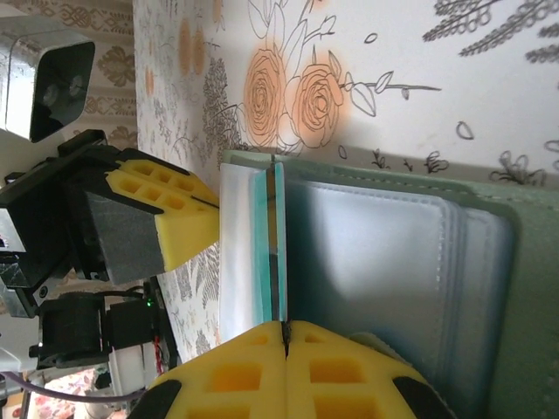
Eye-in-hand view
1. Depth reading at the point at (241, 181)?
14.8cm
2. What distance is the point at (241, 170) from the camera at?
14.6cm
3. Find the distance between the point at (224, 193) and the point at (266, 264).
5.7cm
